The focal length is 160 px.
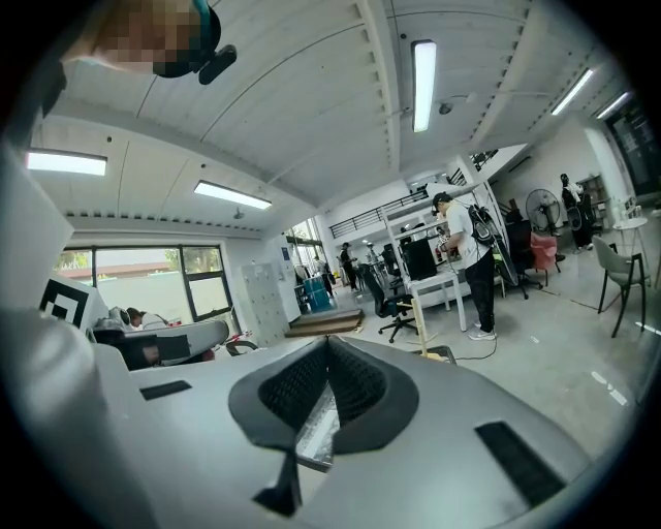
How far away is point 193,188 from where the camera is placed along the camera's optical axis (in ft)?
5.280

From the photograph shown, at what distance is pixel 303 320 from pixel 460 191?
4135 millimetres

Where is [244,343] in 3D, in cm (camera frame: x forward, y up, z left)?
(184.7, -114.2, 122.1)

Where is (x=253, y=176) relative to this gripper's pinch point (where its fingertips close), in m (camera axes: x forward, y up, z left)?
(1.634, 1.157, 1.009)

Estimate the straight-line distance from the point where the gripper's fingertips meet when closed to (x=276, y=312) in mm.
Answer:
3537

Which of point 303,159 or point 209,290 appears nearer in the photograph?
point 303,159

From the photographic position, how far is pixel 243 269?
9.295 feet

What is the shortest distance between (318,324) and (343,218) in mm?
3850

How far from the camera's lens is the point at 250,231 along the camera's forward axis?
11.987 ft

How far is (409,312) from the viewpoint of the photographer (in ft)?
7.612

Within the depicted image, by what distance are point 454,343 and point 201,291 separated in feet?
13.560

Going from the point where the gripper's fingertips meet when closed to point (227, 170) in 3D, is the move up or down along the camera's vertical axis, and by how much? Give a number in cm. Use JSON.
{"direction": "up", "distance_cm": 110.3}

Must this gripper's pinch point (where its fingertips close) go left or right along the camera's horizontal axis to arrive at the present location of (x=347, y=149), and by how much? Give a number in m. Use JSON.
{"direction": "right", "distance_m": 0.233}

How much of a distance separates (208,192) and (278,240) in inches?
129.88

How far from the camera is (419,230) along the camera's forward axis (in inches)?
87.73

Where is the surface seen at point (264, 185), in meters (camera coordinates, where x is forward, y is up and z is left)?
(2.013, 1.097, 0.970)

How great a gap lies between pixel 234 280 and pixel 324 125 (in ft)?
10.215

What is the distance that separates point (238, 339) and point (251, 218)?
248.9 centimetres

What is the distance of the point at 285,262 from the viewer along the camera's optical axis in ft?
15.413

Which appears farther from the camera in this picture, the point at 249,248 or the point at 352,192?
the point at 249,248

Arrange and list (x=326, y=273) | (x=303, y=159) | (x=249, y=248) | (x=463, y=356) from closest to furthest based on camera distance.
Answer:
1. (x=463, y=356)
2. (x=303, y=159)
3. (x=249, y=248)
4. (x=326, y=273)

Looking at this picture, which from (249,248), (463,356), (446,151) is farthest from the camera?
(249,248)

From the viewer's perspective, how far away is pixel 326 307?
4002 mm

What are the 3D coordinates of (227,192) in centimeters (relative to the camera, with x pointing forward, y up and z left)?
(158.4, 83.1, 126.2)

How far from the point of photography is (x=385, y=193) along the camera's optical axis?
5.492m

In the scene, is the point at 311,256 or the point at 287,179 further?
the point at 311,256

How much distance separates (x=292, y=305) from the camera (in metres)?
3.769
